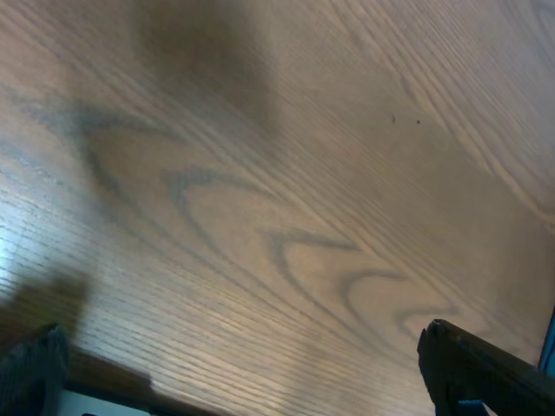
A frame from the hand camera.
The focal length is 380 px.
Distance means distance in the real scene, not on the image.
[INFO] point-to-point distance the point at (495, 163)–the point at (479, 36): 16.2 cm.
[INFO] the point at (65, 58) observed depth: 25.6 cm.
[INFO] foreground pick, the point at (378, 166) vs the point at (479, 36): The point at (378, 166).
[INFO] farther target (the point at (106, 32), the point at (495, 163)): The point at (495, 163).
